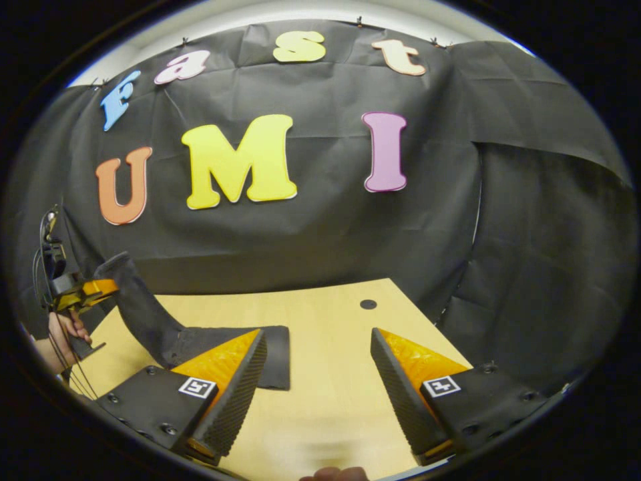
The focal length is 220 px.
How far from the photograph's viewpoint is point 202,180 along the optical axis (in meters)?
0.580

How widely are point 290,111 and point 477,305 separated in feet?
3.867

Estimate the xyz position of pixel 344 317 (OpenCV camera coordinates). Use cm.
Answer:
(7.0, 25.5, 58.6)

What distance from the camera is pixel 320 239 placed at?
2.331ft

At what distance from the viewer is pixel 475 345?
0.735 metres

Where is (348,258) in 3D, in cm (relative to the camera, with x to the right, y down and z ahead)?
(10.1, 7.5, 76.9)

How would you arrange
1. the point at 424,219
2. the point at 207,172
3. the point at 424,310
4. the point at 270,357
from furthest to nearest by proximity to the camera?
the point at 424,310 > the point at 424,219 > the point at 207,172 > the point at 270,357

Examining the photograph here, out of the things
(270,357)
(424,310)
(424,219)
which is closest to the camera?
(270,357)

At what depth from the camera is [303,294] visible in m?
0.724

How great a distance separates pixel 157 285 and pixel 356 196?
2.822ft

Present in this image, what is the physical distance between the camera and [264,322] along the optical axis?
1.851ft

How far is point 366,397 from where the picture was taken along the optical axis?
11.93 inches

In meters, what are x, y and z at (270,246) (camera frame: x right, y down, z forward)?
(-0.164, 0.023, 0.682)

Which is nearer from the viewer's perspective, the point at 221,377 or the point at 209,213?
the point at 221,377

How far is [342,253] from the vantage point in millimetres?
753

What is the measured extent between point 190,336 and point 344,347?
412 millimetres

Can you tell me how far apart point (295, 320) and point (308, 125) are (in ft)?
2.208

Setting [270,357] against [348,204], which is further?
[348,204]

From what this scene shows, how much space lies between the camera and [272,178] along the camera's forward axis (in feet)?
2.023

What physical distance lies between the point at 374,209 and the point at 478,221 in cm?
50.8

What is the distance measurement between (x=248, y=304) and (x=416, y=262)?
0.667m

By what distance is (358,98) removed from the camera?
0.577m

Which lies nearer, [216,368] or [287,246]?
[216,368]
